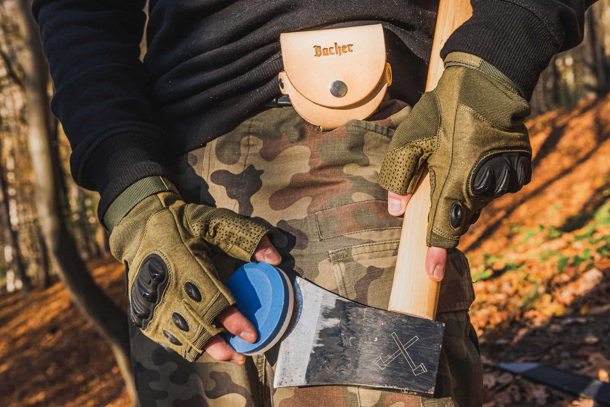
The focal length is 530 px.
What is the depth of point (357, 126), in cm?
48.0
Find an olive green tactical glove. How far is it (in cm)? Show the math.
Position in the image: (461, 145)
Endpoints: (428, 244), (490, 65)
Span in pixels = √((490 - 428)² + (244 - 65)²) = 189 px
True span ≈ 16.0 cm
Depth = focal length × true span / span in pixels = 530 × 16.0 / 189 = 44.9 cm
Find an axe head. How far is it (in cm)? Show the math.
Position in the image: (356, 345)
Endpoints: (285, 334), (438, 357)
Span in pixels = √((438 - 285)² + (357 - 334)²) = 155 px
True span ≈ 13.0 cm
Depth = focal length × true span / span in pixels = 530 × 13.0 / 155 = 44.5 cm
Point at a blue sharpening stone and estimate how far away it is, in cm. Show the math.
Position in the image: (261, 304)
Endpoints: (260, 353), (262, 262)
Span in pixels = √((262 - 260)² + (353 - 262)²) = 91 px
True span ≈ 7.8 cm
Depth = focal length × true span / span in pixels = 530 × 7.8 / 91 = 45.4 cm
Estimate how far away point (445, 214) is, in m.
0.448
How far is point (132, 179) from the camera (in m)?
0.496
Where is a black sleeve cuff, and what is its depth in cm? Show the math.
Position in the image: (119, 163)
Endpoints: (79, 184), (162, 141)
Span in pixels = √((162 - 79)² + (184 - 141)²) = 93 px
True span ≈ 9.1 cm
Depth = focal length × true span / span in pixels = 530 × 9.1 / 93 = 51.9 cm
